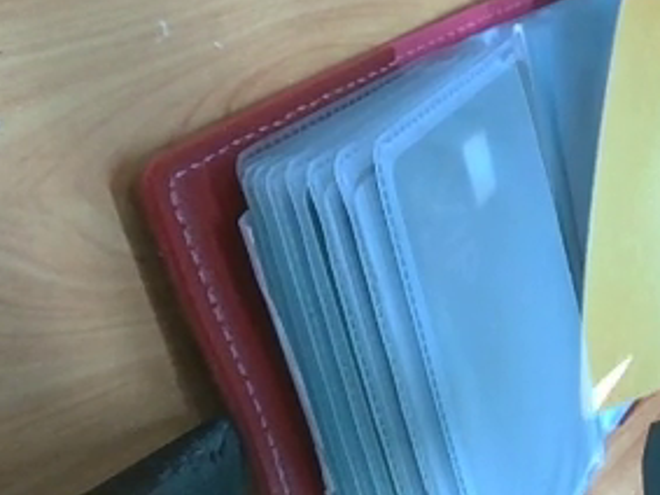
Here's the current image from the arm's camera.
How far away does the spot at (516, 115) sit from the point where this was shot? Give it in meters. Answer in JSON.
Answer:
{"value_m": 0.18}
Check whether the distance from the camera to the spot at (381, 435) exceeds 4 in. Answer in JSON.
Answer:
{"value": true}
